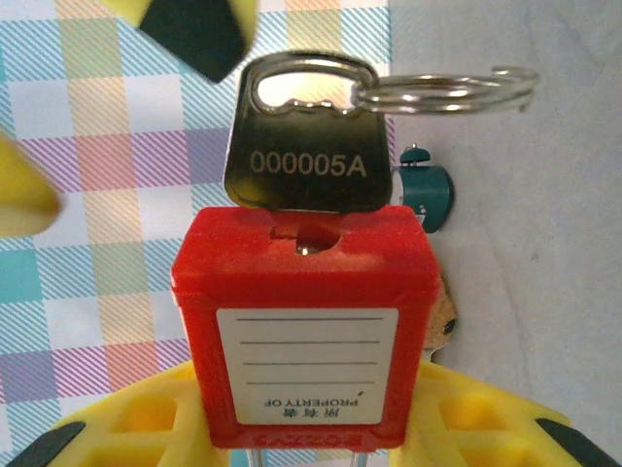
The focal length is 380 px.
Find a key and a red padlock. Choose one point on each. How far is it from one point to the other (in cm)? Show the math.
Key: at (301, 156), depth ≈ 6.1 cm
Red padlock: at (305, 306), depth ≈ 5.4 cm
Difference across the image ≈ 2.3 cm
Depth difference = 6.1 − 5.4 = 0.7 cm
Straight-line distance = √(difference across the image² + depth difference²) = √(2.3² + 0.7²) = 2.4 cm
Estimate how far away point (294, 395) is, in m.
0.066
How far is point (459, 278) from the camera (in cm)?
43.2
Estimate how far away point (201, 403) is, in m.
0.070
